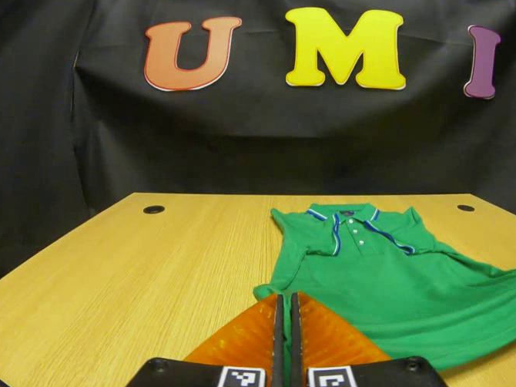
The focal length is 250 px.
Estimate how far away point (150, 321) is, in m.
0.221
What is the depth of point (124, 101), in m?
0.616
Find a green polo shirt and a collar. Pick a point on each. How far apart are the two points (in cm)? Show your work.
Green polo shirt: at (441, 307), depth ~ 23.3 cm
Collar: at (366, 210), depth ~ 53.8 cm
Difference across the image ~ 12.3 cm
Depth difference = 53.8 - 23.3 = 30.5 cm
Straight-line distance = sqrt(difference across the image**2 + depth difference**2) = sqrt(12.3**2 + 30.5**2) = 32.9 cm
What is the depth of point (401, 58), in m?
0.541
